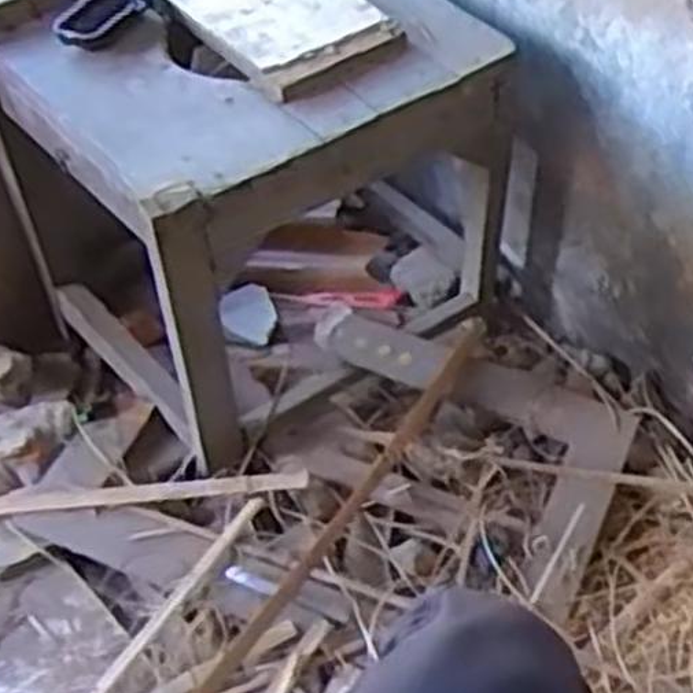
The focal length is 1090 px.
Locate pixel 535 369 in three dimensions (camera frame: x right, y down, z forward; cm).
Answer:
(24.1, 3.0, 136.7)

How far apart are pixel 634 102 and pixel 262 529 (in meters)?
0.609

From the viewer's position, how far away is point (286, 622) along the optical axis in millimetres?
1117

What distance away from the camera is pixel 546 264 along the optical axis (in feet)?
4.504

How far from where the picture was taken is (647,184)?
1144 mm

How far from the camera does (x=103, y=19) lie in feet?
3.717

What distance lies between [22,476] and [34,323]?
228 millimetres

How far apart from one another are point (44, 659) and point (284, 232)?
64.5cm

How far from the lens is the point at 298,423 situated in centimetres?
129.5

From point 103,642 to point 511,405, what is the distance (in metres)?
0.518

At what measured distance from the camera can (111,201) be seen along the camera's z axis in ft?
3.406

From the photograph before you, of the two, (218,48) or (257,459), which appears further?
(257,459)

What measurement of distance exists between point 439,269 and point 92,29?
542 mm

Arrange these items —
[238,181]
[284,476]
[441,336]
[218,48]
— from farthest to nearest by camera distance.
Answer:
1. [441,336]
2. [284,476]
3. [218,48]
4. [238,181]

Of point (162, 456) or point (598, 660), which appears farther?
point (162, 456)

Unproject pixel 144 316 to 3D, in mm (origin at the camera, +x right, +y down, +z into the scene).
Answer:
(-263, -40, 1489)

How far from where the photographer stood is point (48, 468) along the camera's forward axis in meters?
1.263

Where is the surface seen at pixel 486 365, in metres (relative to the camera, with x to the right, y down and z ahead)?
(0.179, 0.024, 1.374)

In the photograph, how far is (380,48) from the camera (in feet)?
3.611

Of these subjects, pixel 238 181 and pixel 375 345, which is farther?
pixel 375 345

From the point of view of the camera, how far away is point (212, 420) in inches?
47.82

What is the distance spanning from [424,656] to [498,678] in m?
0.038

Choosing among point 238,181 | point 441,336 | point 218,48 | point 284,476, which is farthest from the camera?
point 441,336
